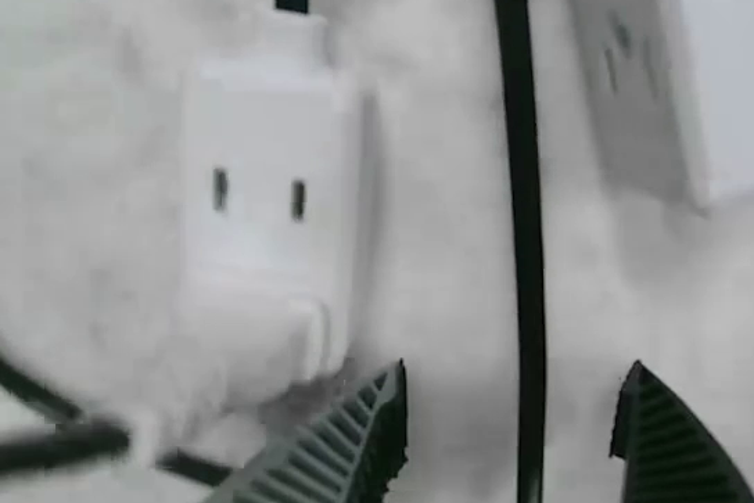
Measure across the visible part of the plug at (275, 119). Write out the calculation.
Real size ≈ 5.2 cm
Opposite edges: (275, 11), (275, 308)
Apparent size = 308 - 11 = 297 px
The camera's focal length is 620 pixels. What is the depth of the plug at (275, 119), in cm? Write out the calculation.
Distance from the camera = focal length × real size / apparent size = 620 × 5.2 / 297 = 10.9 cm
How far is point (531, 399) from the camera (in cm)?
13.6
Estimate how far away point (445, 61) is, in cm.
11.3
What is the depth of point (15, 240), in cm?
12.8
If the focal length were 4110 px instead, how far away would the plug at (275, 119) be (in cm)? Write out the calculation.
Distance from the camera = focal length × real size / apparent size = 4110 × 5.2 / 297 = 72.0 cm
